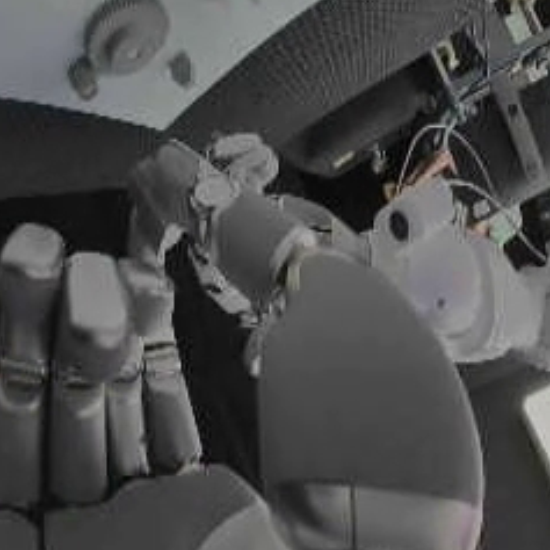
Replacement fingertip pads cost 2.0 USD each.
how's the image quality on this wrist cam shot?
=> Low-res and a bit blurry
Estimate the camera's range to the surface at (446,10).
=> 41.2 centimetres.
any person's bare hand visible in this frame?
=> No
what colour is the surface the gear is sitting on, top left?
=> It's a pale grey-white.
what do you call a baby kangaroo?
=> A baby kangaroo is called a joey.
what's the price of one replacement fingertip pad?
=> 2.0 USD
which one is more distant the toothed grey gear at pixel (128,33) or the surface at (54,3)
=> The toothed grey gear at pixel (128,33).
